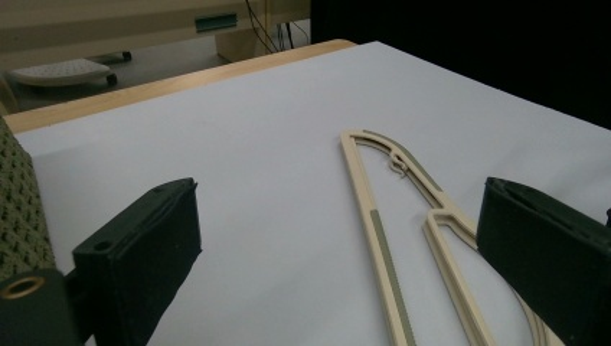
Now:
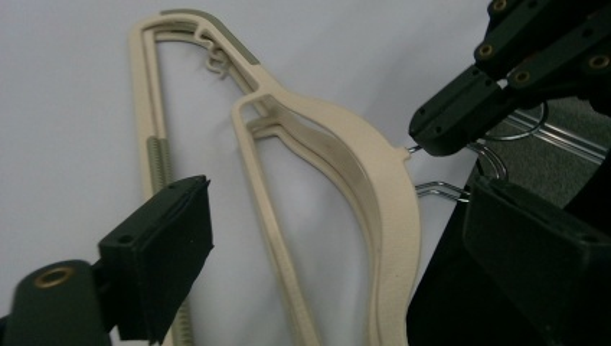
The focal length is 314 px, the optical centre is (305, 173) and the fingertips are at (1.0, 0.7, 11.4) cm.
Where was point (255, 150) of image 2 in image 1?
[448, 248]
